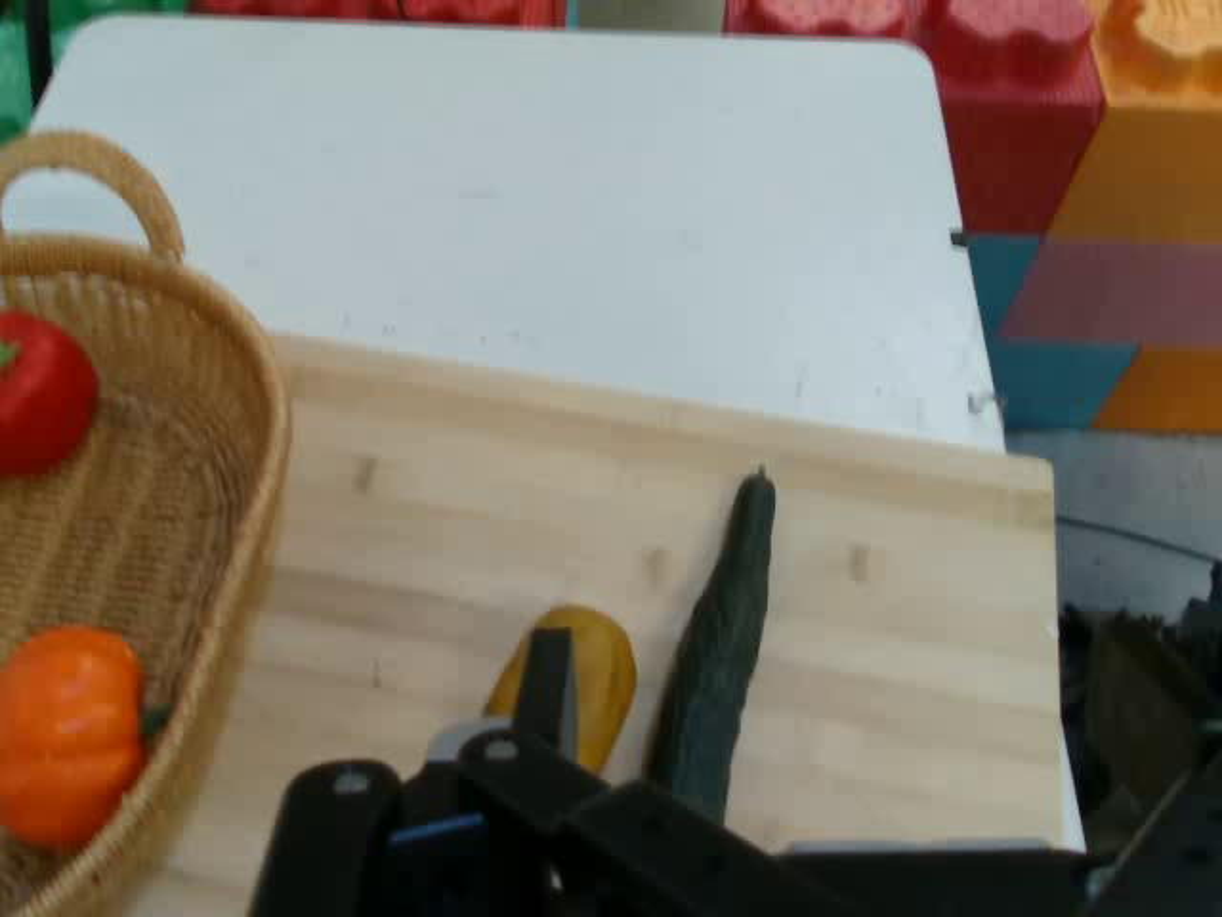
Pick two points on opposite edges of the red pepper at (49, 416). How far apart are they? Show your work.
Real span ≈ 6.8 cm
Edge pixels: (49, 323), (49, 469)
Apparent span = 469 − 323 = 146 px
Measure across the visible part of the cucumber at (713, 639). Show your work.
Real span ≈ 3.2 cm
Edge pixels: (686, 633), (759, 649)
Apparent span = √((759 − 686)² + (649 − 633)²) = 75 px
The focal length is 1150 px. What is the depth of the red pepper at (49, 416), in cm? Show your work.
Depth = focal length × real span ÷ apparent span = 1150 × 6.8 ÷ 146 = 53.6 cm
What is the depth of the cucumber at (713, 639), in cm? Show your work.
Depth = focal length × real span ÷ apparent span = 1150 × 3.2 ÷ 75 = 49.1 cm
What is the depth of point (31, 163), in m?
0.555
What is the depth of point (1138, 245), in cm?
108.2
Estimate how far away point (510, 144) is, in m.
0.723
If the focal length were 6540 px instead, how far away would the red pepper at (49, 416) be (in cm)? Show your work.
Depth = focal length × real span ÷ apparent span = 6540 × 6.8 ÷ 146 = 304.6 cm
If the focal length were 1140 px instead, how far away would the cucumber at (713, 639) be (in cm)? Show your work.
Depth = focal length × real span ÷ apparent span = 1140 × 3.2 ÷ 75 = 48.6 cm
